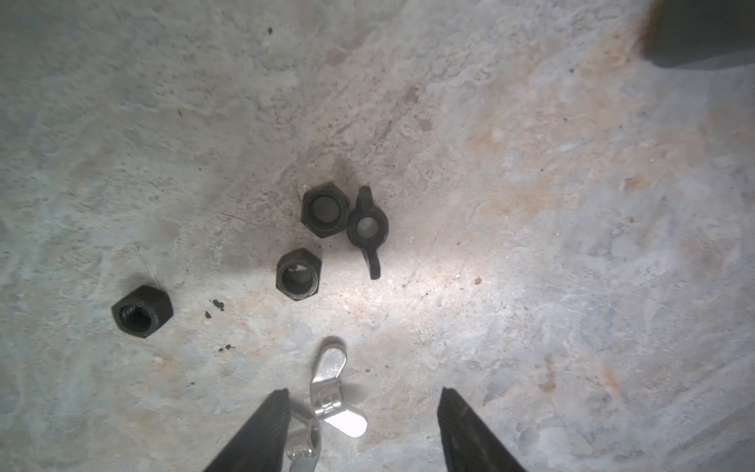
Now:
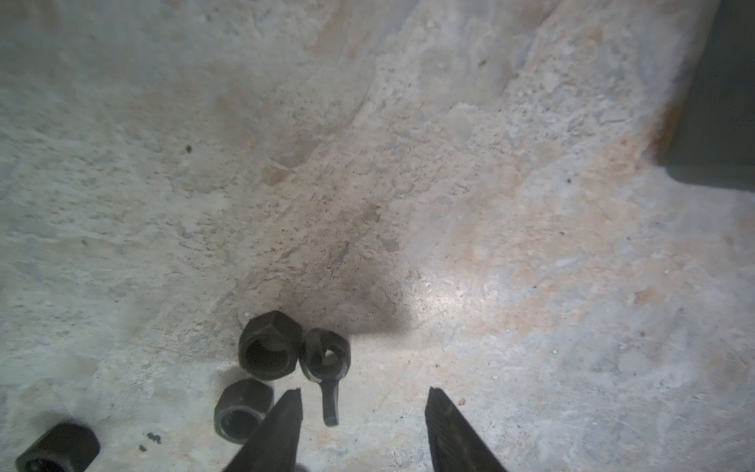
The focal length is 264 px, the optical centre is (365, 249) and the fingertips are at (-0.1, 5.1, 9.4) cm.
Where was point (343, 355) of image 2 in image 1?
[383, 223]
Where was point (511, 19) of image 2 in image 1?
out of view
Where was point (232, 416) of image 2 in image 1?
[292, 269]
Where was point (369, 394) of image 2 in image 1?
[401, 269]
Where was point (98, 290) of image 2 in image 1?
[186, 158]
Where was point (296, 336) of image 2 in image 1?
[346, 203]
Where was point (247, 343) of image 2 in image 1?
[308, 202]
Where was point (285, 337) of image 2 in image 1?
[338, 200]
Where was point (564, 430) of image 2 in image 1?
[564, 314]
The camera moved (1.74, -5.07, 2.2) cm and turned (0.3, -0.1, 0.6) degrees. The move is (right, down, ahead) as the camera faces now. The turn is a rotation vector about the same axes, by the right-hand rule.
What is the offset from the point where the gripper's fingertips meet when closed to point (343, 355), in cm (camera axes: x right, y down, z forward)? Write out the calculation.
In image 1: (383, 223)
Lens distortion: small
With the camera's turn undone = (383, 223) rotated by (-0.3, 0.1, -0.6) degrees = (383, 224)
Parallax in y = 224 − 355 = -131 px
Pixels from centre = 224 − 249 = -25 px
Depth = (focal length × move down − pixels from centre × move ahead) ÷ parallax = (264 × (-5.07) − (-25) × 2.2) ÷ (-131) = (-1338.48 − (-55)) ÷ (-131) = -1283.48 ÷ (-131) = 9.8 cm
Right of the camera ≈ -0.8 cm
Down from the camera ≈ 3.7 cm
Offset = (right, down, depth) − fingertips = (-0.8, 3.7, 9.8) − (-0.1, 5.1, 9.4) = (-0.7, -1.4, 0.4) cm
If I closed now, would that point be between the fingertips? maybe
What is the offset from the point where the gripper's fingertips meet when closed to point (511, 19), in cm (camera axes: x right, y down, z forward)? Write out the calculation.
In image 1: out of view, so can't triangulate
Depth ≈ 7.8 cm
Right of the camera ≈ 4.3 cm
Down from the camera ≈ -6.4 cm
Offset = (right, down, depth) − fingertips = (4.3, -6.4, 7.8) − (-0.1, 5.1, 9.4) = (4.4, -11.5, -1.6) cm
If I closed now, would that point be between the fingertips? no
